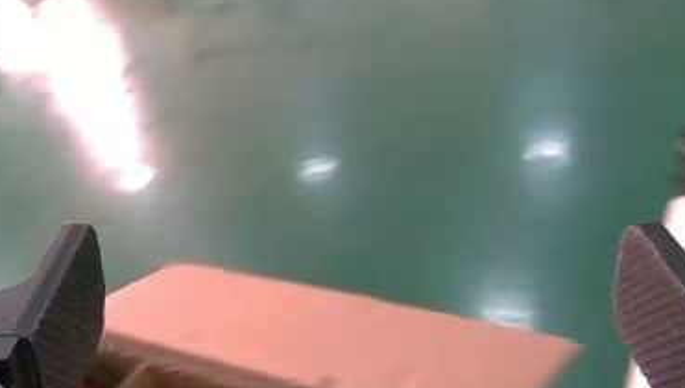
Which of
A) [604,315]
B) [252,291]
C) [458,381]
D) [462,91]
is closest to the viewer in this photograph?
[458,381]

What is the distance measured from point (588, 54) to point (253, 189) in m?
1.273

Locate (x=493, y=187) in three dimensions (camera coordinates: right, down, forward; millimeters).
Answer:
(433, -18, 2344)

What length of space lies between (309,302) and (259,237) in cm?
183.4

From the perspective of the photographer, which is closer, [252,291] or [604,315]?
[252,291]

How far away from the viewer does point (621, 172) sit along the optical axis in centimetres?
225.4

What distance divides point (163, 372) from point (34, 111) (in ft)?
11.639

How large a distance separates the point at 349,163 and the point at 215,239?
0.518m

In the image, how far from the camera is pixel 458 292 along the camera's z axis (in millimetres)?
2000

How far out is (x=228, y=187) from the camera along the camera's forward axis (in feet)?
8.947

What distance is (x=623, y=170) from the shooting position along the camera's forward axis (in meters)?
2.262

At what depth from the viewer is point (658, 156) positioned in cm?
228.0

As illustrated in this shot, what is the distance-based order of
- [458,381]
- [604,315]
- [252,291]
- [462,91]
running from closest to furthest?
[458,381], [252,291], [604,315], [462,91]

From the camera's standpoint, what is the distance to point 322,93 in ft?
10.376

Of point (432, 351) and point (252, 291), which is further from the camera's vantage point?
point (252, 291)

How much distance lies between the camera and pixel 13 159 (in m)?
3.394

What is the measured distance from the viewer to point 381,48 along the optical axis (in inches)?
133.35

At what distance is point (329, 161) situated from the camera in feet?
8.857

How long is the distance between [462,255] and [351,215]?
0.412 metres

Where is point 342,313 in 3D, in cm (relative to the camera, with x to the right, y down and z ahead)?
(-0.1, 8.7, 59.0)

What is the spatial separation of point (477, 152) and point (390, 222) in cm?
39.8

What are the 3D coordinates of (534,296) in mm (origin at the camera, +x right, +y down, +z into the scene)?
(454, 244, 1931)

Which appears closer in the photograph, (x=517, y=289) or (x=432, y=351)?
(x=432, y=351)
